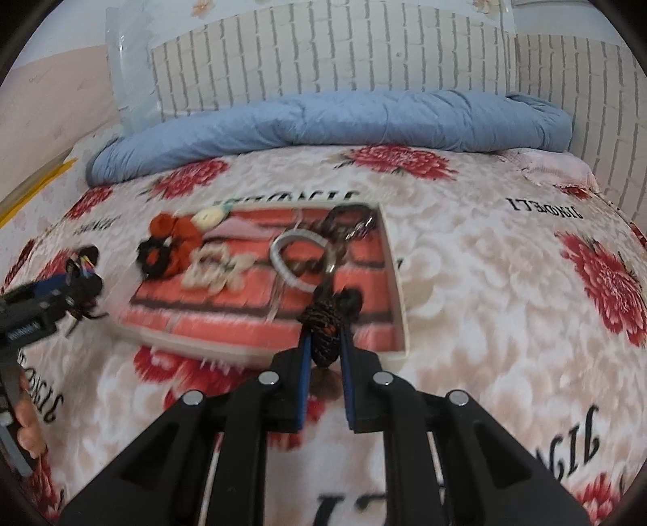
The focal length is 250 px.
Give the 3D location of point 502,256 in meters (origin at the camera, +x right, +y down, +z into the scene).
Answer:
(0.241, -0.012, 0.276)

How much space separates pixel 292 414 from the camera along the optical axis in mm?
63

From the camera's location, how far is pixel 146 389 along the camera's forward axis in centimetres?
17.6

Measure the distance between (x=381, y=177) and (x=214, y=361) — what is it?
16.41 inches

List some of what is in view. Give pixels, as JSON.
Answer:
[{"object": "dark braided hair tie", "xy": [324, 328]}]

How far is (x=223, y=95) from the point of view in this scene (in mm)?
902

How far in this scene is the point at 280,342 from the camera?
21.8 centimetres

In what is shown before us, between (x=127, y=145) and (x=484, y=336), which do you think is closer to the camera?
(x=484, y=336)

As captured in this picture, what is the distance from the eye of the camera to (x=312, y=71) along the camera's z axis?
33.28 inches

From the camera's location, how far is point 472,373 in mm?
175

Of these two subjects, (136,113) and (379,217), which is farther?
(136,113)

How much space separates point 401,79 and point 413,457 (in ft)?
4.036

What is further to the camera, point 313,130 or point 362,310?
point 313,130

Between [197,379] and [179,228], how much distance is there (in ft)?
0.666

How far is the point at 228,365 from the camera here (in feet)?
0.670

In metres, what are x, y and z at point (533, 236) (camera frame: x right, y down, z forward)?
(0.350, -0.049, 0.307)

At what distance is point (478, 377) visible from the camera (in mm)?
170

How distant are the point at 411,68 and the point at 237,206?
1040 millimetres
